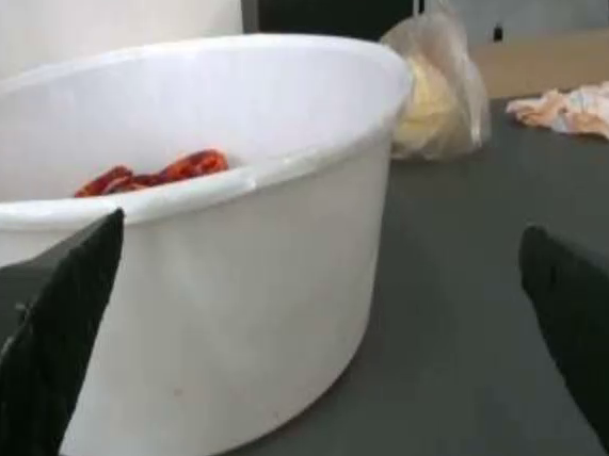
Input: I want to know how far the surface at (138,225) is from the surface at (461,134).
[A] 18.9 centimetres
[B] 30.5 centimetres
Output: B
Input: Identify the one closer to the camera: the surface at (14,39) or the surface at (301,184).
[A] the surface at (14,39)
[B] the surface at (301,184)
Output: B
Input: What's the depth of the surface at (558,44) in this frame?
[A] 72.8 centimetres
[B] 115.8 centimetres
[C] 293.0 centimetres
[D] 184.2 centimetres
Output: A
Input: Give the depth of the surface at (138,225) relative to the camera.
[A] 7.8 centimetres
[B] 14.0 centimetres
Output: B
